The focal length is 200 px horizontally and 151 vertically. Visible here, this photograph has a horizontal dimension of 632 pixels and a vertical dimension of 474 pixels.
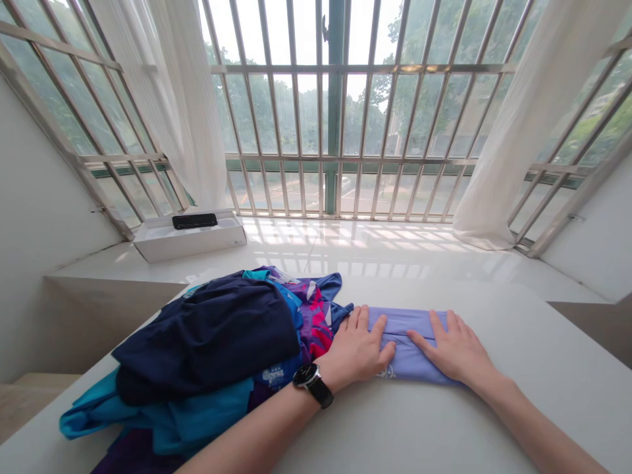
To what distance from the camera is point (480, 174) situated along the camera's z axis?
2.626 feet

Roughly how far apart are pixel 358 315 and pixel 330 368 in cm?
14.8

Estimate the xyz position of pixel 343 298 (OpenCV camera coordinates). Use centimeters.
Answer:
(24.5, 70.0, 174.8)

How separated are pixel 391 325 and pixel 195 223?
0.96 metres

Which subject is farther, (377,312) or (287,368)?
(377,312)

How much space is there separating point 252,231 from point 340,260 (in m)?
0.65

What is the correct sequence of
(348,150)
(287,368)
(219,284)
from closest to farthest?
(287,368), (219,284), (348,150)

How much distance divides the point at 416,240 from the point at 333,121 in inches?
32.47

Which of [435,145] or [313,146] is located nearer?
[435,145]

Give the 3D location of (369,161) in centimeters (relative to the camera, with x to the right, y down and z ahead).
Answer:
(26.2, -48.9, 96.9)

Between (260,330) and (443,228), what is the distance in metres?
1.07

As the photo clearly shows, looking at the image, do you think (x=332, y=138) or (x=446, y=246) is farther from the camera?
(x=332, y=138)

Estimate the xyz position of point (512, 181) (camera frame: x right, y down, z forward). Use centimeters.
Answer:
(80.8, -30.4, 76.0)

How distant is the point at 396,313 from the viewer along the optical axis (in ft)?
1.40

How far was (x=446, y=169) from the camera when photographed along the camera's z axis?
964 mm

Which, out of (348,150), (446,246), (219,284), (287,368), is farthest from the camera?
(348,150)

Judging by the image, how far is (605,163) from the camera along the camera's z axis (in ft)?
1.69

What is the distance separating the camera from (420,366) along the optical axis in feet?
1.05

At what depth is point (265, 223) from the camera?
4.299ft

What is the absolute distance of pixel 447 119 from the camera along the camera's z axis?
0.81 m

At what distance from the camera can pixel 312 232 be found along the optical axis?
1289 millimetres

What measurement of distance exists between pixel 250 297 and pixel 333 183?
0.95 m

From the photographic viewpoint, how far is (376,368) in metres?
0.31
